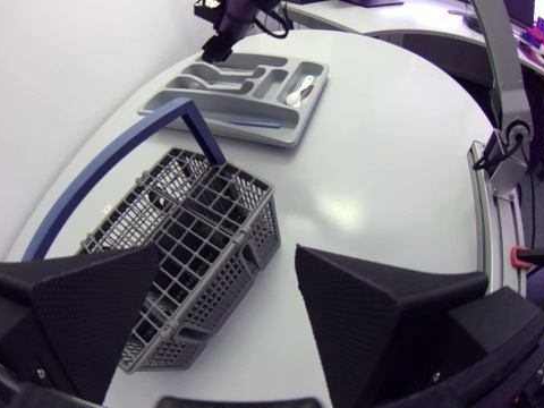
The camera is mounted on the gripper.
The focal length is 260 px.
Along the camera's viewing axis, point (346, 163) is 39.8 centimetres out.
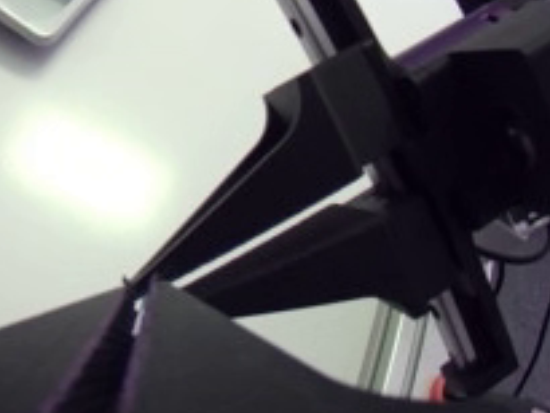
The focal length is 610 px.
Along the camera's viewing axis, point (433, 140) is 16.1 centimetres out.
